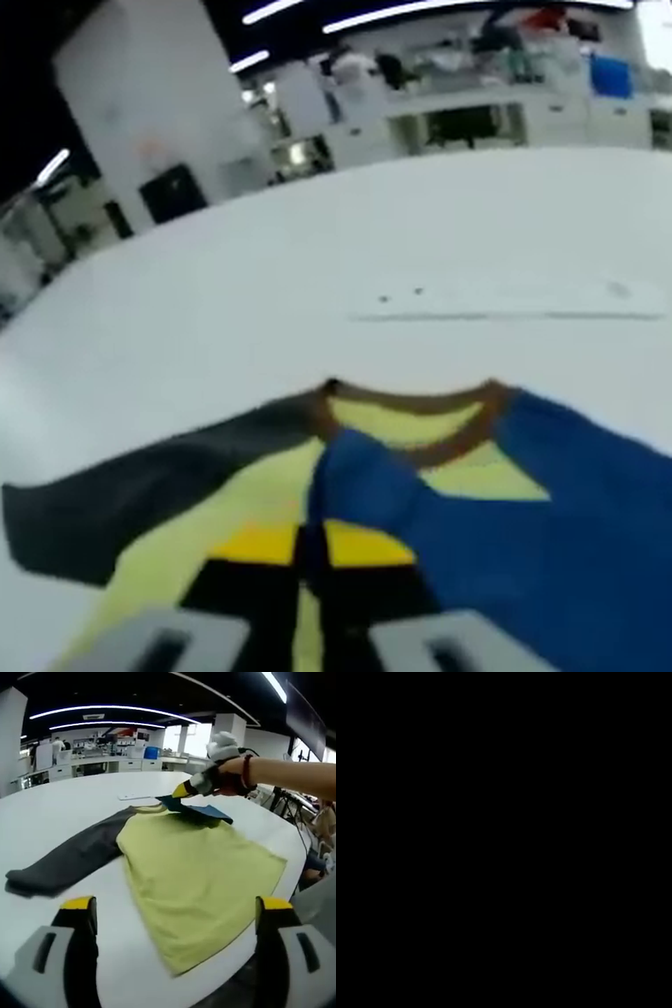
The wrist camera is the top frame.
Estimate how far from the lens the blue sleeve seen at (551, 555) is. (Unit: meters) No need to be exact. about 0.14 m
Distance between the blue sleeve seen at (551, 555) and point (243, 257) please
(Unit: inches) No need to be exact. about 23 in
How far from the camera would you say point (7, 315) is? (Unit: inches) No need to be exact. about 138 in
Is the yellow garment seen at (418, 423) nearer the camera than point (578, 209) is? yep
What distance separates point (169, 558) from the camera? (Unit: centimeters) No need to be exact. about 19 cm
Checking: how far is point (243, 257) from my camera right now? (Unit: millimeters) about 602 mm
